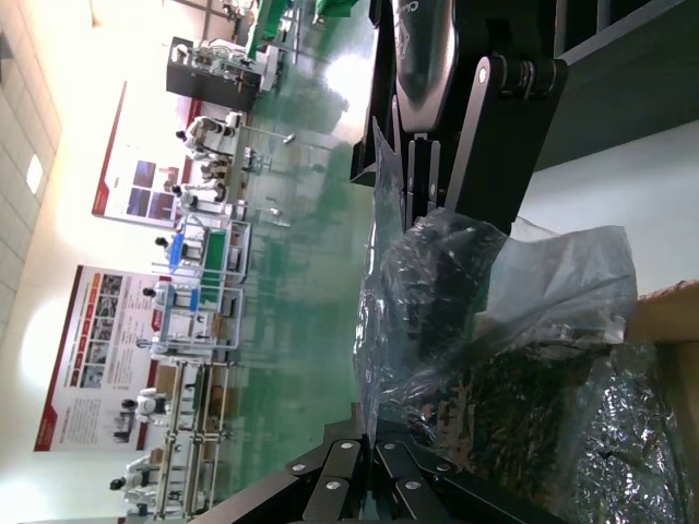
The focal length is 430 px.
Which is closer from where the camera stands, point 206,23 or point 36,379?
point 36,379

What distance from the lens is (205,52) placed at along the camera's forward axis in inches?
265.62

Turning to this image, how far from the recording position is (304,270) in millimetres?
4238

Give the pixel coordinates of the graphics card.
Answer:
(513, 419)

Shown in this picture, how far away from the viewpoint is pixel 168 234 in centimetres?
755.1

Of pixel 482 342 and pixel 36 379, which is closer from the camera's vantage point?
pixel 482 342

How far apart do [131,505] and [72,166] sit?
216.56 inches

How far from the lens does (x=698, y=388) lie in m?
0.313

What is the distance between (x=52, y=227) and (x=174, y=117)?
9.148ft

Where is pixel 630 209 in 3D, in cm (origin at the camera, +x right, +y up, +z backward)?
(25.7, 4.6, -38.3)

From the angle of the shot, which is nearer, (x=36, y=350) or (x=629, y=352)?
(x=629, y=352)

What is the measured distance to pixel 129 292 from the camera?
280.44 inches

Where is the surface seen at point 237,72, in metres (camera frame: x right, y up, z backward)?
(-1.776, 3.052, -6.943)

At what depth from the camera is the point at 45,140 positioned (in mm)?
6634

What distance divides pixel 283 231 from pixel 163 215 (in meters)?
3.407

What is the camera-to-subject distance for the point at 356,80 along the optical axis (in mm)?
3698

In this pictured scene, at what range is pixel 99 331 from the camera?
6854 millimetres

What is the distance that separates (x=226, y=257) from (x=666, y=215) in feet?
21.573
